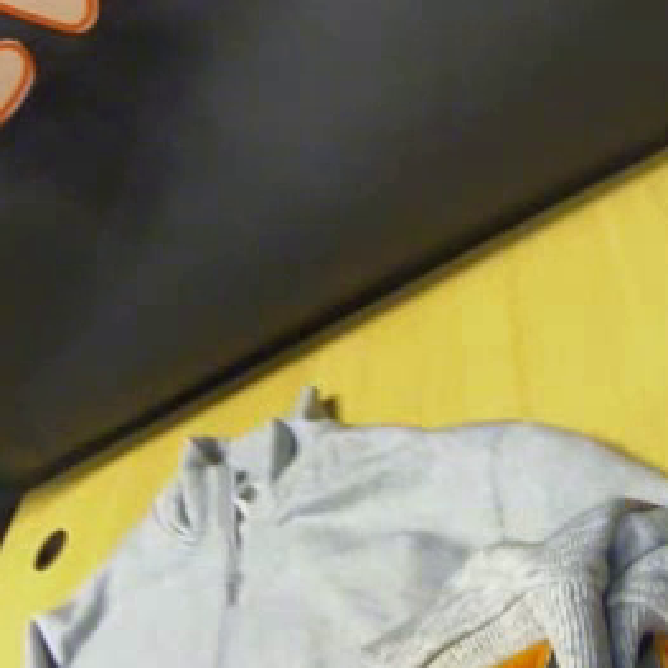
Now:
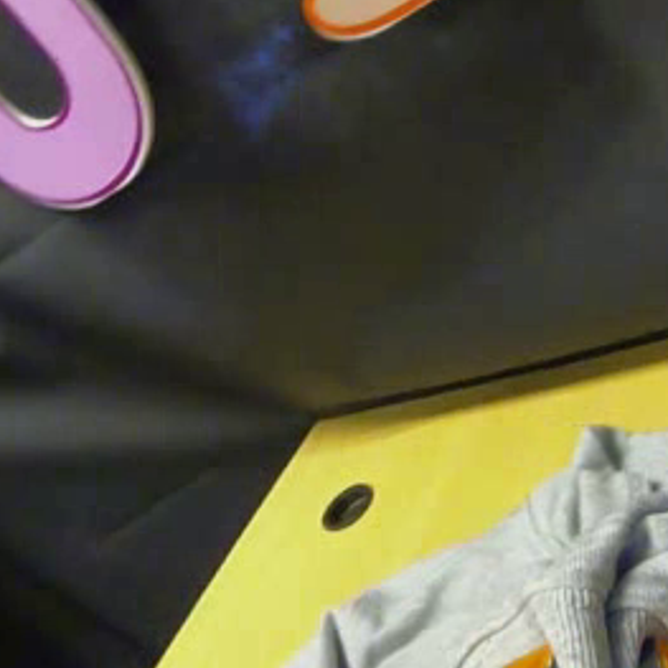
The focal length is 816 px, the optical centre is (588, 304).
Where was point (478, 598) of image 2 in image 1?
[129, 584]
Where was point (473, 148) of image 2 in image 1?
[55, 233]
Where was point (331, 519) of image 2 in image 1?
[39, 563]
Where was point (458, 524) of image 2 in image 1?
[117, 536]
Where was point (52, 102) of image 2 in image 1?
out of view
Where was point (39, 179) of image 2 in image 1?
out of view
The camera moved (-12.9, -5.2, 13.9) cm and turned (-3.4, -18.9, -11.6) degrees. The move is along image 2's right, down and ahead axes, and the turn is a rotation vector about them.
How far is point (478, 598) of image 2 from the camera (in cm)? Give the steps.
Same point in image 1: (129, 584)
Lens distortion: too large to triangulate
Depth ≈ 48.2 cm
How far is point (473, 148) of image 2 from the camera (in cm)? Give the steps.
Same point in image 1: (55, 233)
Lens distortion: too large to triangulate
Depth ≈ 51.5 cm
